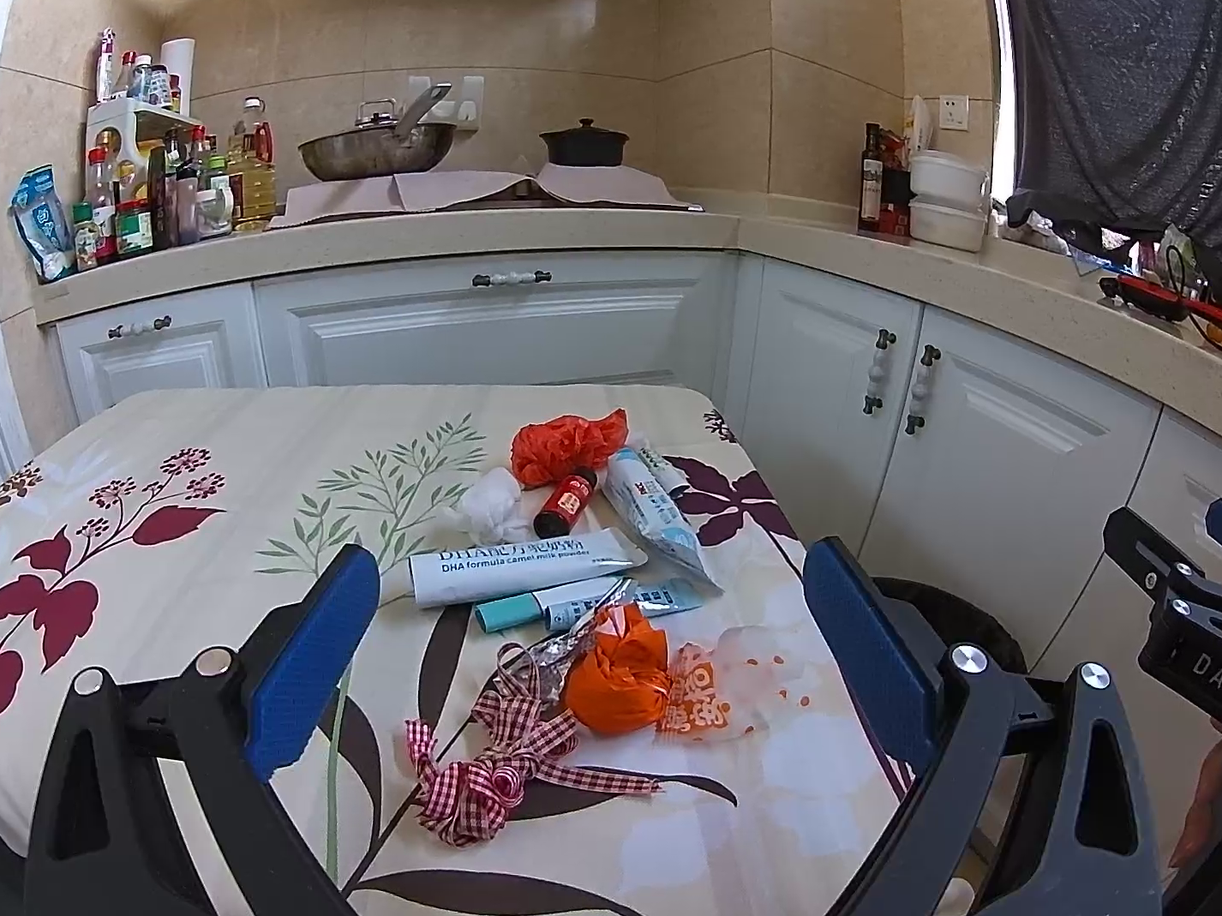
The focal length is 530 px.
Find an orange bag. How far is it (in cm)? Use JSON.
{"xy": [546, 451], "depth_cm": 37.3}
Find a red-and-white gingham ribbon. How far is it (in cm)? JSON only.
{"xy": [470, 799], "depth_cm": 14.4}
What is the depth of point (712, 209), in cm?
113.3
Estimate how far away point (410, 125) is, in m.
0.736
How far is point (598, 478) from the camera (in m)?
0.384
